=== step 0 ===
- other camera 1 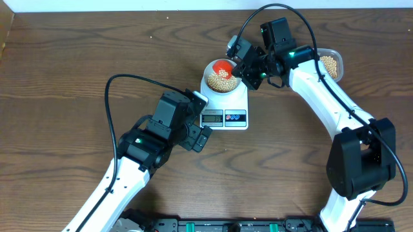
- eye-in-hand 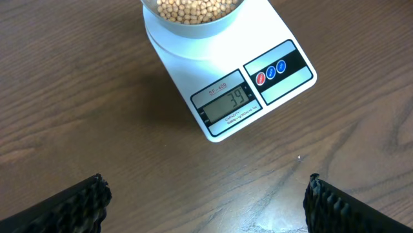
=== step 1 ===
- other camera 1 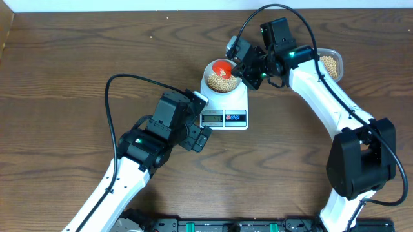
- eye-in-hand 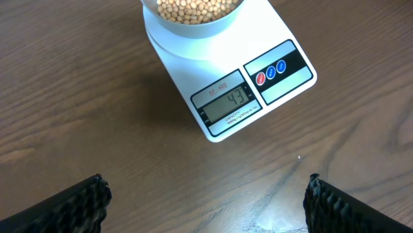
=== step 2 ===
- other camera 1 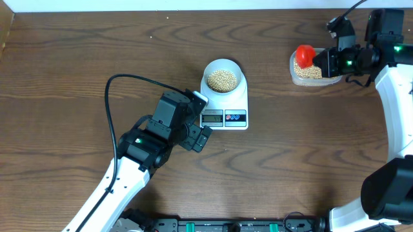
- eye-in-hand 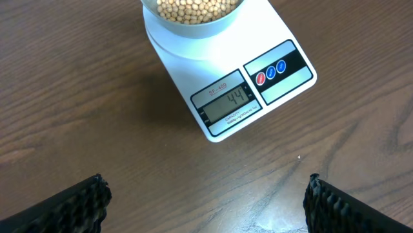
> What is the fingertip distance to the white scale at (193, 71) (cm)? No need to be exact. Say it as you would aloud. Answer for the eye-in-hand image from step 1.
seventeen centimetres
